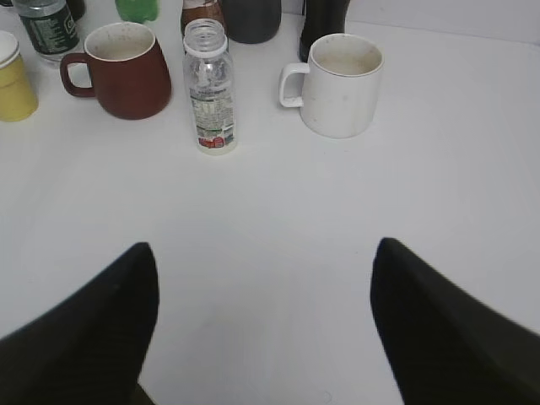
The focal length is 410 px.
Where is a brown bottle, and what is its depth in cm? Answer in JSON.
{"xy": [190, 12], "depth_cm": 47.3}
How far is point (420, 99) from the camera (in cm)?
52.4
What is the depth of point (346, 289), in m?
0.364
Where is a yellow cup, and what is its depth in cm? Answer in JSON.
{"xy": [18, 97], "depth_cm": 47.3}
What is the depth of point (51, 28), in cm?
51.5
